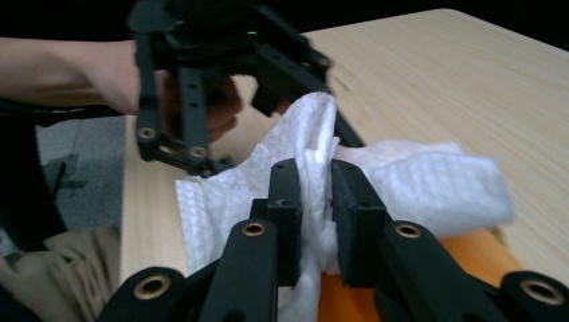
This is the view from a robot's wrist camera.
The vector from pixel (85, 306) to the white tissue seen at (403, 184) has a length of 12.4 inches.
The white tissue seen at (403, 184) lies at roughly 4.2 inches from the camera.
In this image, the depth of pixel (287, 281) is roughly 3.0 inches.
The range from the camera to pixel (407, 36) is 18.9 inches.
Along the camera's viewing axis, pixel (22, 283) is 10.1 inches out.
